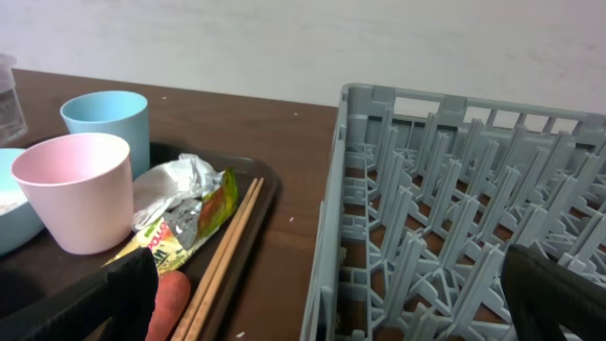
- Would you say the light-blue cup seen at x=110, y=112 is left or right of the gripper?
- Left.
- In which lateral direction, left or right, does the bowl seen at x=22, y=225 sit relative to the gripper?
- Left.
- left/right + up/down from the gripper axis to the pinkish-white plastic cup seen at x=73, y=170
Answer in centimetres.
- 22.4cm left, 6.4cm down.
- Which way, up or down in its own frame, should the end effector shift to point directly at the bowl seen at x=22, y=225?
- Down.
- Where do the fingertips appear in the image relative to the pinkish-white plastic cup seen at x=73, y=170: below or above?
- Below.
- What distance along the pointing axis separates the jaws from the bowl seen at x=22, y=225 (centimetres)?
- About 15.2cm.
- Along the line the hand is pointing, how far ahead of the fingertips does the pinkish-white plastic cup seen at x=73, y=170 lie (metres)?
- About 0.184m.
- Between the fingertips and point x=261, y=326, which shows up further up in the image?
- The fingertips.
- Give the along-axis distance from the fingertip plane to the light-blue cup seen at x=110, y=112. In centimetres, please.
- About 27.1cm.
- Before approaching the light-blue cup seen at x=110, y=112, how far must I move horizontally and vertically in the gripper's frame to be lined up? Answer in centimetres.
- 23.8cm left, 3.9cm down.
